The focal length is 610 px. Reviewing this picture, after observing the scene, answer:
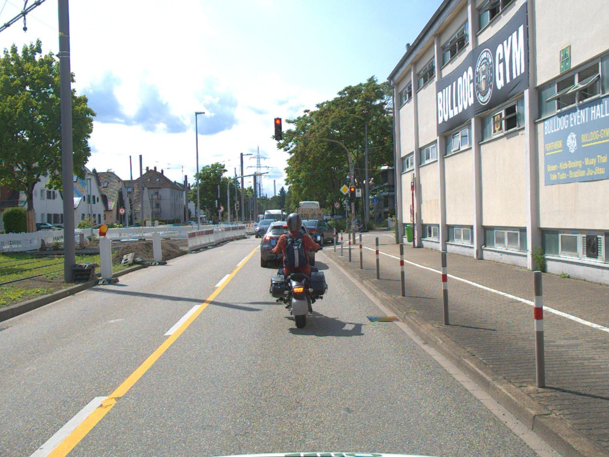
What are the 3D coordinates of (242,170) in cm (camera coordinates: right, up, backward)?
(-707, 634, -7016)

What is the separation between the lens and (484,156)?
61.6ft

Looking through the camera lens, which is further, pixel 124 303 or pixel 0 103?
pixel 0 103

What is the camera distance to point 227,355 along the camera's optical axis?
7180 mm

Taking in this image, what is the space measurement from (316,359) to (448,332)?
199 centimetres

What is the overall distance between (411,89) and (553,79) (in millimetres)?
15244

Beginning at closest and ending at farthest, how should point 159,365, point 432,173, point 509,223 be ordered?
1. point 159,365
2. point 509,223
3. point 432,173

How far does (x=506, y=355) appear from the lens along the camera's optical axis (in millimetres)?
6507

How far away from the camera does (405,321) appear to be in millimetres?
9746

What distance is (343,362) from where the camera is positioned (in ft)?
22.8

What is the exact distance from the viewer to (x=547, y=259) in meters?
14.3

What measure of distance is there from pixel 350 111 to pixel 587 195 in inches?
2109

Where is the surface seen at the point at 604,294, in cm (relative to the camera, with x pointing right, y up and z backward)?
(500, -106, -1029)

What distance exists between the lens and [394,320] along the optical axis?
9798 millimetres

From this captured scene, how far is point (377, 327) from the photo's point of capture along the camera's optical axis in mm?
9080

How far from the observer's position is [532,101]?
14.9 m

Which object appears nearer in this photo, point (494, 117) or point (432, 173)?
point (494, 117)

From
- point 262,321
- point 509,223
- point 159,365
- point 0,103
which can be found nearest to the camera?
point 159,365

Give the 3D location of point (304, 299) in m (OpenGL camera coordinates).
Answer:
(0.00, -0.94, -8.57)

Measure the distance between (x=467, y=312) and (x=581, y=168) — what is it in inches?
208

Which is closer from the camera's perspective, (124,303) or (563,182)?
(124,303)

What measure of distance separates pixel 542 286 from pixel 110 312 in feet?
26.4

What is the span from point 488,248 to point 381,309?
8961mm
